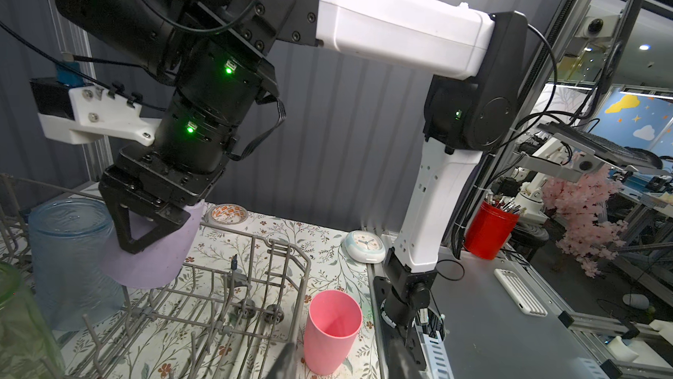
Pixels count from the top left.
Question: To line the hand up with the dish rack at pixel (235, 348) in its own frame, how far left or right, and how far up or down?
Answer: Left: 16.1 cm, down: 26.3 cm.

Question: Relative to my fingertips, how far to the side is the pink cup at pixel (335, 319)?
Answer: Left: 0.7 cm.

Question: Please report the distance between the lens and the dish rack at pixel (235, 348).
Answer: 38.8 cm.

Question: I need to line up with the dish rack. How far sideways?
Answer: Left: 16.1 cm.

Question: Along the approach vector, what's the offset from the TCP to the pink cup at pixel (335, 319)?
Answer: 23.9 cm.

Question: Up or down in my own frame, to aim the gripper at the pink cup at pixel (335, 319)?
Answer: Down.

